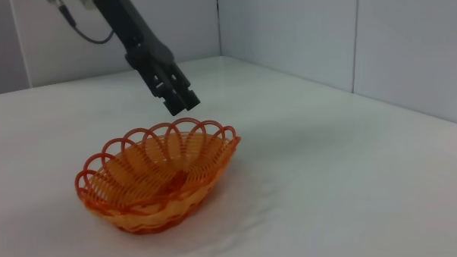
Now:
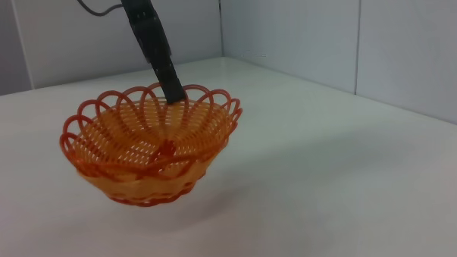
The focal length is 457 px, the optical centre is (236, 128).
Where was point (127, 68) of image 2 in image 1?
[125, 67]
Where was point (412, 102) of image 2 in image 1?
[408, 100]
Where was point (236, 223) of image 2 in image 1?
[235, 218]
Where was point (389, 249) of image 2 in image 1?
[386, 243]
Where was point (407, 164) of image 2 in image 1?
[403, 161]
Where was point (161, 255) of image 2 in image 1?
[162, 250]
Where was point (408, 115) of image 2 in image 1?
[405, 113]
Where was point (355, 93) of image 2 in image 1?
[352, 91]
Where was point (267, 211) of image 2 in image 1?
[266, 206]
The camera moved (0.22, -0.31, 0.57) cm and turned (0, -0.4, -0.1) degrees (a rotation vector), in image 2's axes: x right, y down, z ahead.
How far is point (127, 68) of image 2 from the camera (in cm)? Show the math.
In image 1: (125, 67)
Lens distortion: small
Without the rotation = (125, 67) rotated by (0, 0.4, 0.1) degrees = (128, 67)
Shift in x = 128 - 127 = 1 px, too small to triangulate
Depth ≈ 93.4 cm
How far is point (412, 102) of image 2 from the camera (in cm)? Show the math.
In image 1: (408, 100)
Lens distortion: small
Without the rotation = (408, 100) rotated by (0, 0.4, 0.1) degrees = (412, 100)
Shift in y = 100 - 102 = -2 px, too small to triangulate
Depth ≈ 61.0 cm
